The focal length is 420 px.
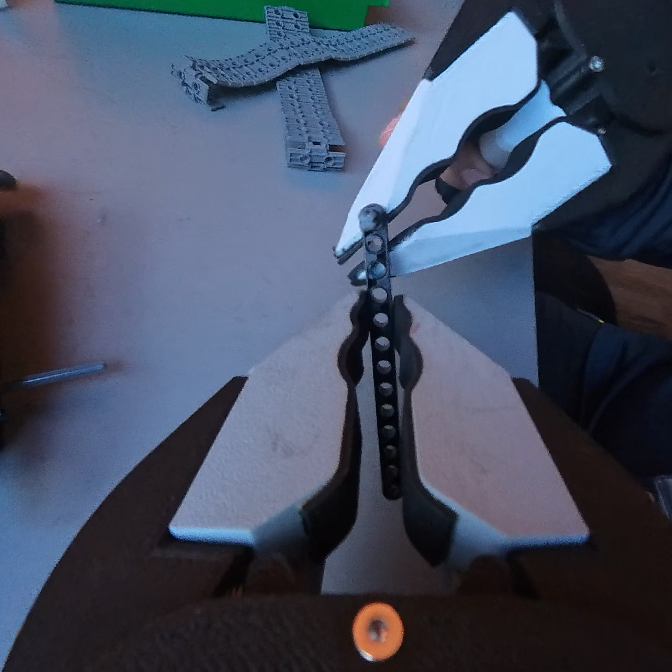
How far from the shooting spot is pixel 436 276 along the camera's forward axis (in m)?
0.256

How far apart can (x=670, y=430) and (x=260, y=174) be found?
302 mm

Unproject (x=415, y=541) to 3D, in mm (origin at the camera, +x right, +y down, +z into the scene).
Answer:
(15, 37, 76)

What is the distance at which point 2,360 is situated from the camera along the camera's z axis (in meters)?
0.196

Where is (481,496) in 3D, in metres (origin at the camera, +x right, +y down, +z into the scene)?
(0.025, 0.026, 0.067)

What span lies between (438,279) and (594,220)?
0.409ft

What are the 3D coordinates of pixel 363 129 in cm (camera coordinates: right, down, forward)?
(2.6, -16.5, 33.4)

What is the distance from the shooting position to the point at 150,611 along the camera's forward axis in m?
0.058

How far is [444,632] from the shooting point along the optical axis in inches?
1.91

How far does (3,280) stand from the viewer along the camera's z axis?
0.713 ft

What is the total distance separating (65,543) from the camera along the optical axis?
161 mm

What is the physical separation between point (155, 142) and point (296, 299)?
0.151m

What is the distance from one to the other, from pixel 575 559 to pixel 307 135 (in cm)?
29.3

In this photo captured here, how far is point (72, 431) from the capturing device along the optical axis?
18.2cm

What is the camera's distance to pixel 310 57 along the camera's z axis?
0.352m

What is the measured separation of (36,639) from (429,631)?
49 mm

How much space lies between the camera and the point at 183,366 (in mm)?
204
